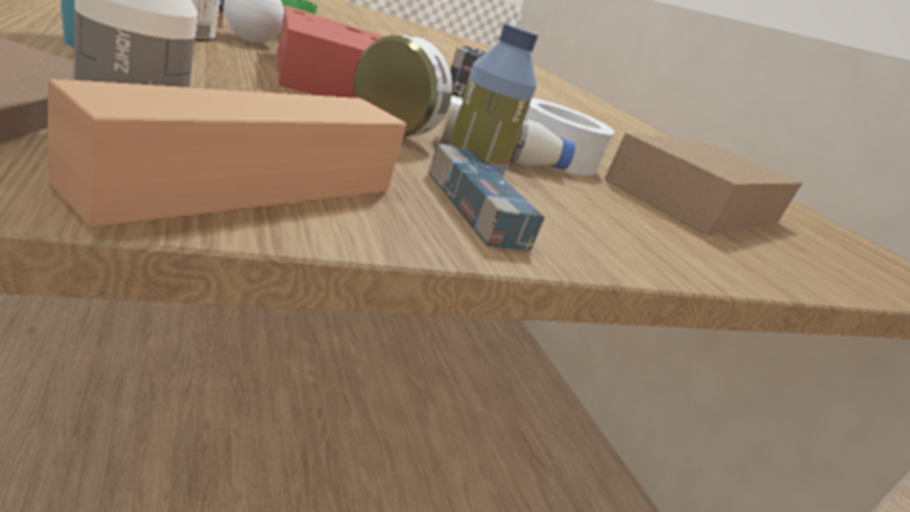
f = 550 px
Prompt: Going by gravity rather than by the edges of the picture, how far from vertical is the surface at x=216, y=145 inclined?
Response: 0 deg

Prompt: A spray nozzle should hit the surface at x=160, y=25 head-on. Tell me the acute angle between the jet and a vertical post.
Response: 90 deg

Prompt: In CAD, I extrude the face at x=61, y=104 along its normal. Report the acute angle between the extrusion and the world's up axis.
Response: 89 deg

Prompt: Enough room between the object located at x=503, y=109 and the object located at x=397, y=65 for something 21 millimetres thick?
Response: no

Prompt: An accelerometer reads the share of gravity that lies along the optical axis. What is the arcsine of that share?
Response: 25 deg

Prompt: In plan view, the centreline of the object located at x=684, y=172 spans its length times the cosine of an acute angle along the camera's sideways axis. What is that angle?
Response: 42 deg

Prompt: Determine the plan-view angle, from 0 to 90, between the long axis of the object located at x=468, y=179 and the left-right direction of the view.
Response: 68 deg

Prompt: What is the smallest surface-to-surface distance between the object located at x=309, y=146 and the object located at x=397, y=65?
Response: 93 millimetres

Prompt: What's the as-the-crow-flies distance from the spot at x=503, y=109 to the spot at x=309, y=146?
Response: 192 millimetres

